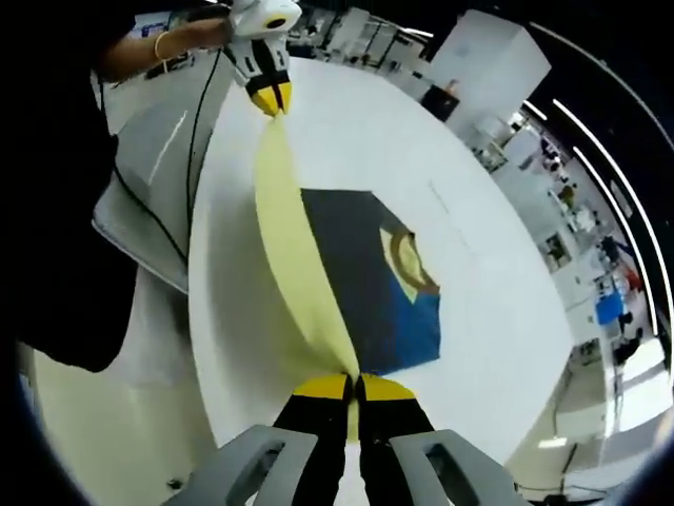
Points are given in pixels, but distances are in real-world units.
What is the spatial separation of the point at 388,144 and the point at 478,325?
55.6 centimetres

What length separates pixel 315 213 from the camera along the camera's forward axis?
35.8 centimetres

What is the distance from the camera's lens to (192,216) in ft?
0.962

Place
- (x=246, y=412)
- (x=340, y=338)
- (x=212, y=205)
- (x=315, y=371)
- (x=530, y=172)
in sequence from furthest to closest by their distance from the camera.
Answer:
(x=530, y=172) → (x=212, y=205) → (x=315, y=371) → (x=246, y=412) → (x=340, y=338)

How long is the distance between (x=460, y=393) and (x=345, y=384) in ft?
1.019

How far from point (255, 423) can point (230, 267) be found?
7.83 inches

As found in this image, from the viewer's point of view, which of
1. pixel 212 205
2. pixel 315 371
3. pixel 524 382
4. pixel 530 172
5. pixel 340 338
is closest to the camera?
pixel 340 338

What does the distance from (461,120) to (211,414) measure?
10.541ft

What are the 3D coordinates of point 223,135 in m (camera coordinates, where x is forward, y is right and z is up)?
(0.386, -0.293, 0.315)

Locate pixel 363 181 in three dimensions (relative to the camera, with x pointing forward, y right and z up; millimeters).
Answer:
(454, 29, 193)

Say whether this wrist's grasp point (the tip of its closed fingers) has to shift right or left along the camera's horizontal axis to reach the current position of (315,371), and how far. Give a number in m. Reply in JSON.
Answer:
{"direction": "left", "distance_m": 0.053}

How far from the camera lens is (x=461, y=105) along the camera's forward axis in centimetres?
193.2

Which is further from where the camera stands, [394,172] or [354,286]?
[394,172]

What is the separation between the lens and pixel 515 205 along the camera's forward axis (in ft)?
2.822

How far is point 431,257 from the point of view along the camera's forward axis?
0.417m

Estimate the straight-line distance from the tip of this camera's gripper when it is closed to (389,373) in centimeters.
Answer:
17.4

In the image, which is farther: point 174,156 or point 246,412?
point 174,156

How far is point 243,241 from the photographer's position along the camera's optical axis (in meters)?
0.292

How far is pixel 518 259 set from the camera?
1.954 feet

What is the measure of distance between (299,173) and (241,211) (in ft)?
0.481

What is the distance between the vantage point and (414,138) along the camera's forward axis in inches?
28.43

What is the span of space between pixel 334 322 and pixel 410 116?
1.154 m

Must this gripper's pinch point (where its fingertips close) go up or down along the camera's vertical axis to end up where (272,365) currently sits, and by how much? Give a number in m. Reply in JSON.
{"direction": "down", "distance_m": 0.054}

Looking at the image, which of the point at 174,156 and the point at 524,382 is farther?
the point at 524,382

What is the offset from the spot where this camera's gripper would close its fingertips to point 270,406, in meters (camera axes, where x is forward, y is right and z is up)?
(0.081, -0.102, -0.097)

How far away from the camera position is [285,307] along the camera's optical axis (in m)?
0.273

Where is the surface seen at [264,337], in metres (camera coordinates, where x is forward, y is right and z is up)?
(0.245, -0.102, -0.079)
